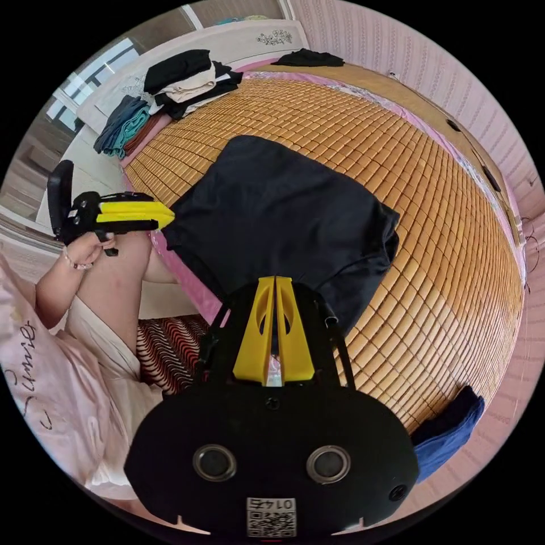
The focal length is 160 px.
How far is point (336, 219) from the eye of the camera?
231 mm

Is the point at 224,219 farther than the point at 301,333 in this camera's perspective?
Yes

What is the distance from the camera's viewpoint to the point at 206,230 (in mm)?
270

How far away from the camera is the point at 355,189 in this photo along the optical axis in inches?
9.09

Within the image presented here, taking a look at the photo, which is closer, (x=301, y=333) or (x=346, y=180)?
(x=301, y=333)

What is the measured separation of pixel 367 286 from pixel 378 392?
0.182 m

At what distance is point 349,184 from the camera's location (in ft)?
0.762

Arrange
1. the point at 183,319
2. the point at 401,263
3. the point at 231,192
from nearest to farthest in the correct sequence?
the point at 401,263 → the point at 231,192 → the point at 183,319

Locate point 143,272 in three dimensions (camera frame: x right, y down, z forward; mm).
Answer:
(-337, -15, 336)

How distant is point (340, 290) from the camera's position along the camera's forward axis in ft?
0.708

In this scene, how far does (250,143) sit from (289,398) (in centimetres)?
40.4

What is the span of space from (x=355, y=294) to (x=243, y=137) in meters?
0.392

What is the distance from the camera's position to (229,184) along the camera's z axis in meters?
0.273

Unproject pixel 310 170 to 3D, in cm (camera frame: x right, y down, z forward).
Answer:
(6.9, -19.5, 24.4)

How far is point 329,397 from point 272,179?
0.306 m

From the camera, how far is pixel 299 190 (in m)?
0.246

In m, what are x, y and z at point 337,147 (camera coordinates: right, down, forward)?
(0.146, -0.293, 0.269)

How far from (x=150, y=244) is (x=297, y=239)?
38.3 cm

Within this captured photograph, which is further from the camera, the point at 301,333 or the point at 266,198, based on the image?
the point at 266,198

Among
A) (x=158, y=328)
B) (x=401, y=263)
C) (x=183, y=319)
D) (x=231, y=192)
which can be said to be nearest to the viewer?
(x=401, y=263)

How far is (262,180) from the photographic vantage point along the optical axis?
0.260 metres

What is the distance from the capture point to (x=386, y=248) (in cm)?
20.8

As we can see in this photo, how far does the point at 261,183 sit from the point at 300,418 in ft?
1.023
